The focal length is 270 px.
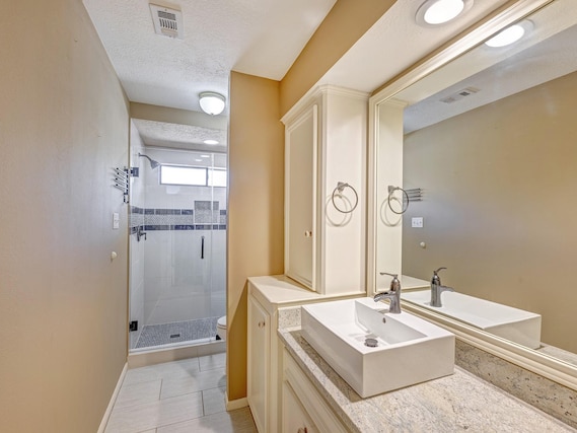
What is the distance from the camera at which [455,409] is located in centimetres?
79

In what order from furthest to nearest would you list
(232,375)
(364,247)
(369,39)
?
(232,375)
(364,247)
(369,39)

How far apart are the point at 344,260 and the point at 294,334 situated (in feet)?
1.79

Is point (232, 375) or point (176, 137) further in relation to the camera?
point (176, 137)

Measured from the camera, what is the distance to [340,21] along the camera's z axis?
1.35 metres

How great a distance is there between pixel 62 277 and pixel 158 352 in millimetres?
1819

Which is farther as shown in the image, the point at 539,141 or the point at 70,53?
the point at 70,53

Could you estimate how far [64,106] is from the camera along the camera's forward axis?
4.21 ft

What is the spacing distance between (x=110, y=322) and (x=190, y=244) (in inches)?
70.0

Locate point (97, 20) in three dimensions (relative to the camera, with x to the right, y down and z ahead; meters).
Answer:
(-1.10, -1.14, 1.61)

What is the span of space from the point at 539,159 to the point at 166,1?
6.14ft

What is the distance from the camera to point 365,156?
1691 mm

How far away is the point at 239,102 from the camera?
2.13 m

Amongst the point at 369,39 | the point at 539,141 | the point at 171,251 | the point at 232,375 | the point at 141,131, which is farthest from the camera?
the point at 171,251

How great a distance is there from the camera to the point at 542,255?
0.88m

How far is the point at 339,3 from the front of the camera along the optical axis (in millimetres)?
1359

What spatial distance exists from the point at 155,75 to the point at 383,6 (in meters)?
1.88

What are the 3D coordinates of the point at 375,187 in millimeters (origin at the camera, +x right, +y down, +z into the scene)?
(541, -180, 1620)

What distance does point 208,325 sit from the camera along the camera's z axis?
3523 millimetres

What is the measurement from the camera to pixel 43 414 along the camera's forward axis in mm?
1100

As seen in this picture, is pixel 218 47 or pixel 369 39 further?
pixel 218 47

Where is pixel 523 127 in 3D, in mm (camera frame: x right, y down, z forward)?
(861, -325, 935)

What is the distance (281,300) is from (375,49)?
53.7 inches
